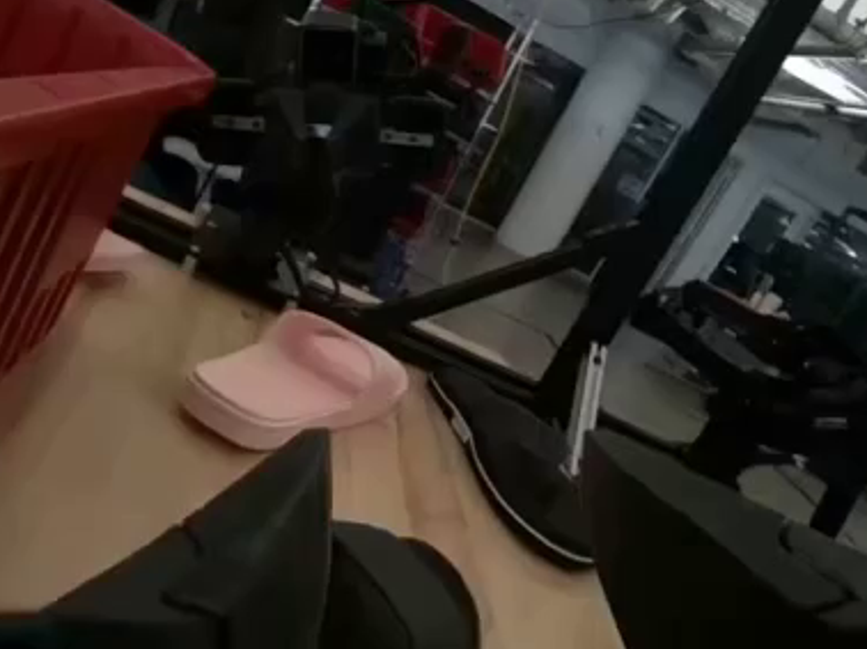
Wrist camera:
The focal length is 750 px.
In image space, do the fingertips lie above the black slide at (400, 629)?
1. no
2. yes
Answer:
2.
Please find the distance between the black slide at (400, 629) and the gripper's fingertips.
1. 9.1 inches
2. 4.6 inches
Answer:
1.
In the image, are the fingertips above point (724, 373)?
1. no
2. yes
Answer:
1.
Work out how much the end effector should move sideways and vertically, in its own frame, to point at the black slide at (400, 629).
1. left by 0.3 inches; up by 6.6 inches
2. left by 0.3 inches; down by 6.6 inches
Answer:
2.
